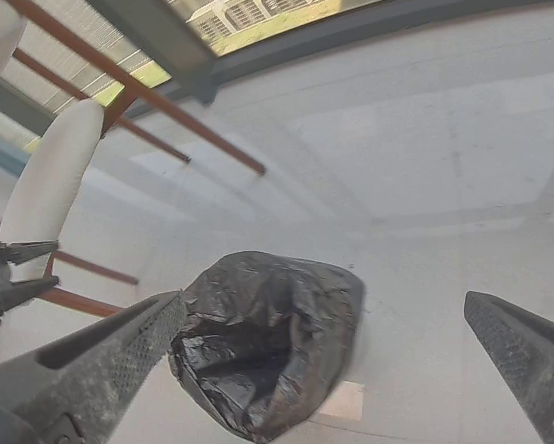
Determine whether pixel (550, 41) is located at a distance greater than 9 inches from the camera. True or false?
True.

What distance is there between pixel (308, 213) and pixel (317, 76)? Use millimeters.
391

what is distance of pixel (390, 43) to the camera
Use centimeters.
63

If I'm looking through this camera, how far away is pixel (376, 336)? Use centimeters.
52

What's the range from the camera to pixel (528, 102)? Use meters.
0.41

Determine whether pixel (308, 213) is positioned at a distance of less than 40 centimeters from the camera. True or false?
False.

